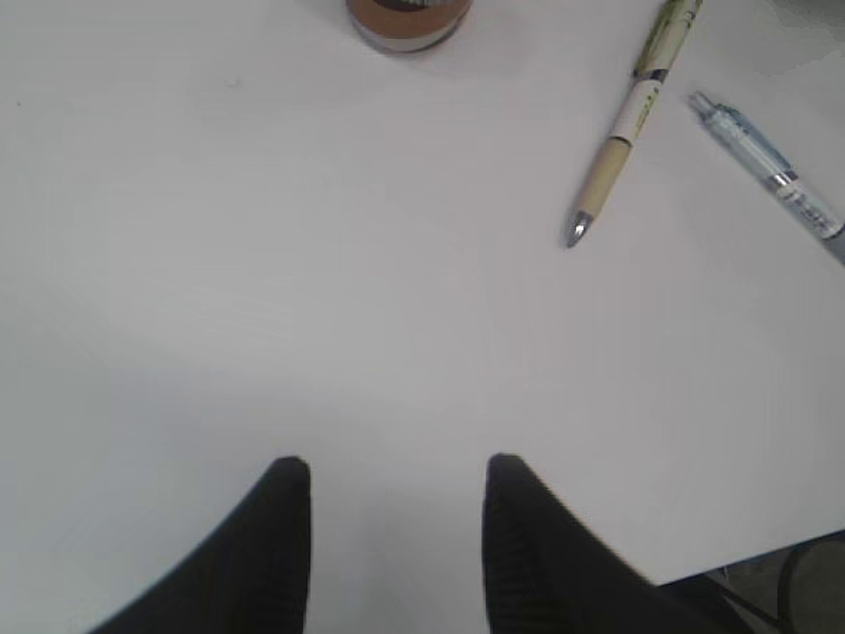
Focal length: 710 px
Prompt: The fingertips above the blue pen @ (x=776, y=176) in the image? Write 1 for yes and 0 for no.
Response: 0

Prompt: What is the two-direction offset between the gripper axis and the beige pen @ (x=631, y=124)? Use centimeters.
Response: 11.0 cm right, 3.9 cm up

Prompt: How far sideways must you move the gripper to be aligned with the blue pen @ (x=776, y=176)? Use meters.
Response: 0.184 m right

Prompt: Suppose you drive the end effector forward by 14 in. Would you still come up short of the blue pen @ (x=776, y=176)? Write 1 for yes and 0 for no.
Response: 0

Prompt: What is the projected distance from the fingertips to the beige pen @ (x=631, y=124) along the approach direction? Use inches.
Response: 9.5 in

